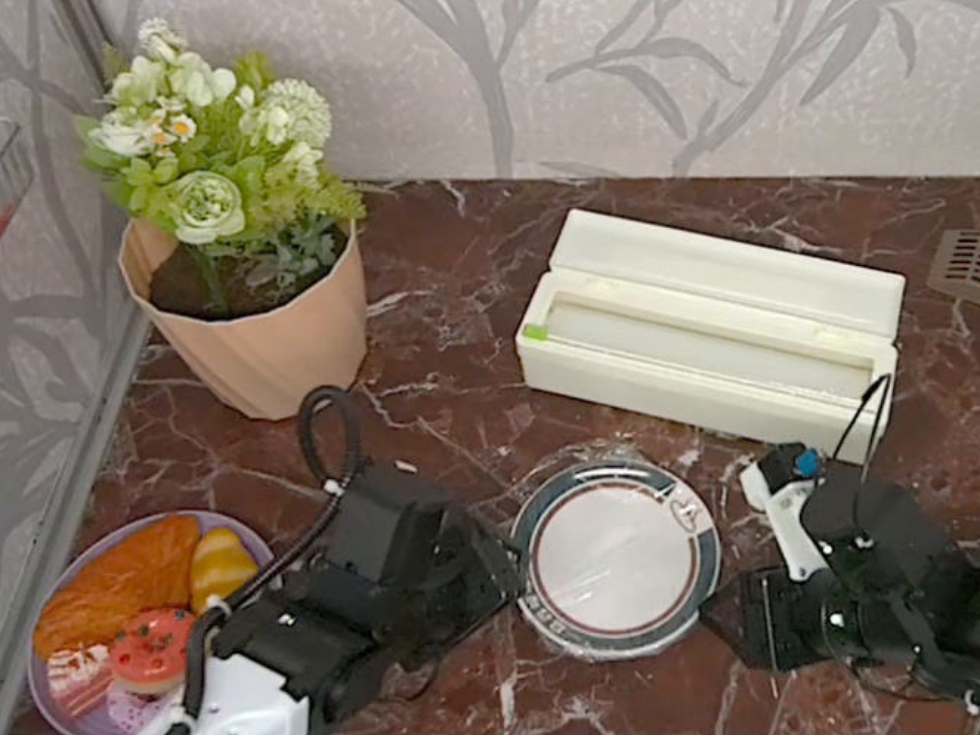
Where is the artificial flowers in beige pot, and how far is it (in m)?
(240, 246), 0.928 m
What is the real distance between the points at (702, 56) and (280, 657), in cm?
75.7
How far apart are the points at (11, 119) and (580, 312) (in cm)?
55.8
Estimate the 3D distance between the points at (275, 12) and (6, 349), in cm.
40.8
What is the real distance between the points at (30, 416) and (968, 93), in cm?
100.2
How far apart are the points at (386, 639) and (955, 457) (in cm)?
57.9
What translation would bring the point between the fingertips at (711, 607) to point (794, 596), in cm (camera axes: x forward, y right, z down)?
-8.5, 5.0, -3.3
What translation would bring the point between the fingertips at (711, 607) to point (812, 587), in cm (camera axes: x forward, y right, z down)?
-9.3, 6.0, -4.1
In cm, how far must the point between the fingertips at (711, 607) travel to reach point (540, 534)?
19.8
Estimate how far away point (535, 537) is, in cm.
94.9
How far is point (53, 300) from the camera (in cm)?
106.2
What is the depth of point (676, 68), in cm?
115.7
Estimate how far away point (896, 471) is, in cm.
100.4
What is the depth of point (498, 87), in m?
1.179
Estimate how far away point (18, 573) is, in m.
0.993
